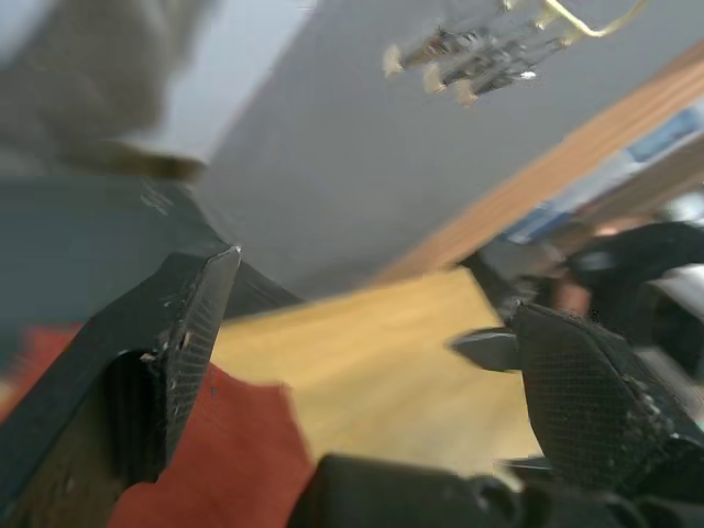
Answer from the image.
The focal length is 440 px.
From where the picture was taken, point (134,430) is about 6 cm away.
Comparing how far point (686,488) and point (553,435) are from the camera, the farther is point (553,435).
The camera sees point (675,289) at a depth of 15 cm.
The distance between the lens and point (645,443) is 6 cm.
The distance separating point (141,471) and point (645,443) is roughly 8 cm.
